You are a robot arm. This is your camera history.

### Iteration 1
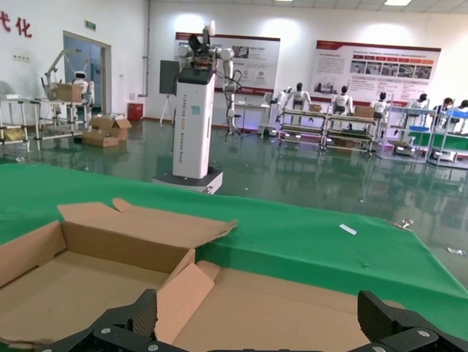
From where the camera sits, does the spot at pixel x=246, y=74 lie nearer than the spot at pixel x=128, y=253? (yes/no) No.
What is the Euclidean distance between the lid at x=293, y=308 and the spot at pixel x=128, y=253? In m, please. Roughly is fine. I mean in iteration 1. 0.3 m.
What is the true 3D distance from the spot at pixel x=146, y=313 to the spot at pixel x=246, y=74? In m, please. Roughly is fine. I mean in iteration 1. 6.7 m.

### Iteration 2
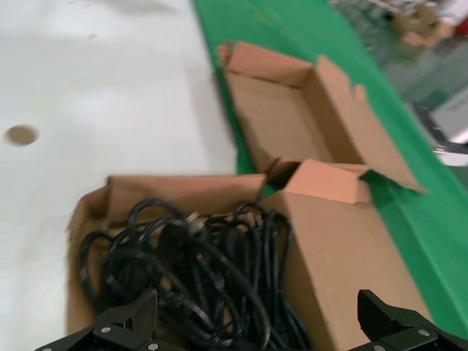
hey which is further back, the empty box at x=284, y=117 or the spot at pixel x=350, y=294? The empty box at x=284, y=117.
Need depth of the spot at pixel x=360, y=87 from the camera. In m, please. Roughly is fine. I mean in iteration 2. 0.7 m.
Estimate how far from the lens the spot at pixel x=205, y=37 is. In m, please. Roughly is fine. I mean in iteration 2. 0.6 m.
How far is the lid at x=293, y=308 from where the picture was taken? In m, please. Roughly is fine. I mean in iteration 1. 0.4 m.
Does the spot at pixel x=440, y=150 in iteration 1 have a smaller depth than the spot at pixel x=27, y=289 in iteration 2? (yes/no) No.
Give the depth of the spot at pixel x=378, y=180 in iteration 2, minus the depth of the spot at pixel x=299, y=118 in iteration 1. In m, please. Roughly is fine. -5.5 m.
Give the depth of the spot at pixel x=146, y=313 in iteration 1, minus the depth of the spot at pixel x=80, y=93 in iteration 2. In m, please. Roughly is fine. -0.2 m.
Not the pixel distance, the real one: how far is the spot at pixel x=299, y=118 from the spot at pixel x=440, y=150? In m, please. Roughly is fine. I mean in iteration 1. 2.7 m.
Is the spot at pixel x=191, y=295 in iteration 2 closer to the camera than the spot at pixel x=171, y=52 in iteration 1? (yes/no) Yes.
